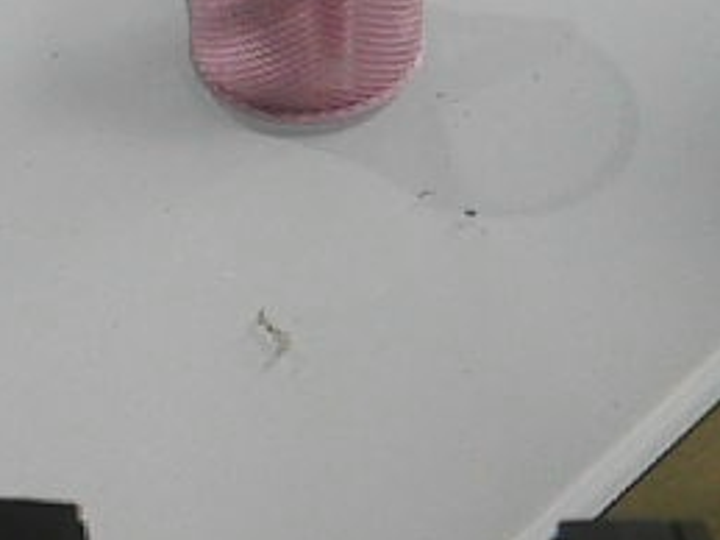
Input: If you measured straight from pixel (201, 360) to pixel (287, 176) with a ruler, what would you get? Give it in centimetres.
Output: 7.4 centimetres
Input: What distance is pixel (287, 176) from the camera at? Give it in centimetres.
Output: 43.5 centimetres
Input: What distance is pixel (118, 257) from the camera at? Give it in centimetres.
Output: 41.6 centimetres
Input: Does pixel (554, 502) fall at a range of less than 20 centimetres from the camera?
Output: No
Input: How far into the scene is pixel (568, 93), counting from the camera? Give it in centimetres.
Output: 45.6 centimetres
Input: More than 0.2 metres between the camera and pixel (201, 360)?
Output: Yes
